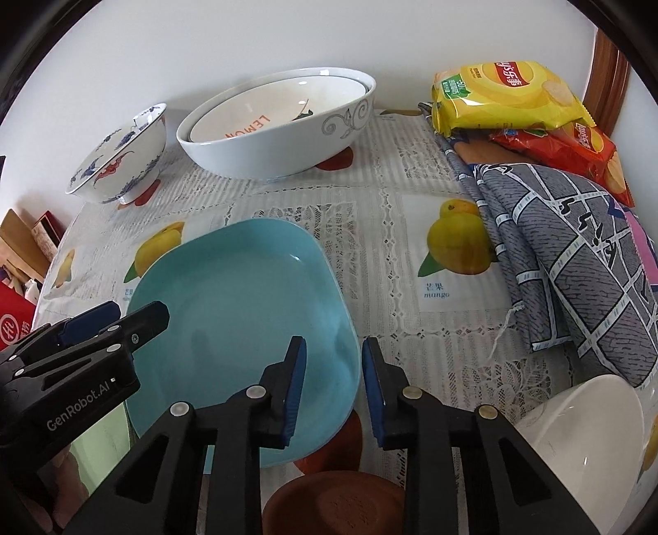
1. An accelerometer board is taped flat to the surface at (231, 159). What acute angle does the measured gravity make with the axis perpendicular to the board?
71 degrees
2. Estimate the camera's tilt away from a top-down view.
33 degrees
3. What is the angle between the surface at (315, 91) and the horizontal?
60 degrees
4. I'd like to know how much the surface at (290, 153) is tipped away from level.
71 degrees
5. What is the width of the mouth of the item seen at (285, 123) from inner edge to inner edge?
18.7cm
